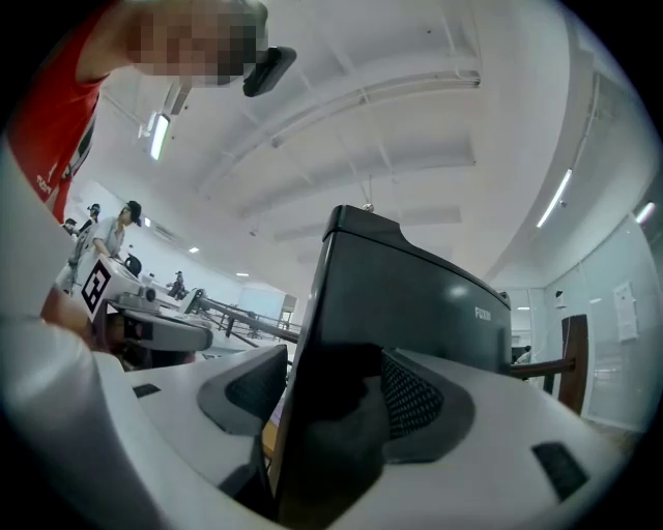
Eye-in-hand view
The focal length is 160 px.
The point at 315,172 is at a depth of 275.3 centimeters.
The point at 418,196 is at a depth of 276.9 centimeters.
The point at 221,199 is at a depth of 368.2 centimeters.
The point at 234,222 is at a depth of 442.3 centimeters.
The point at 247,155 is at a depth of 221.7 centimeters.
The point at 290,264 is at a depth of 626.8 centimeters.
